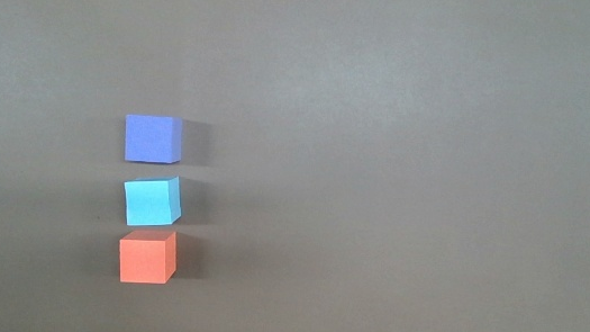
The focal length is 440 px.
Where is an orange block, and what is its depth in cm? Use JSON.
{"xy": [148, 251], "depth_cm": 58.9}
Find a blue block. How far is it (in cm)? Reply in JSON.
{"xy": [154, 137], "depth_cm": 56.8}
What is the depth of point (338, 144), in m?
0.636
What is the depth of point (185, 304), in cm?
66.6
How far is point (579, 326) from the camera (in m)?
0.690
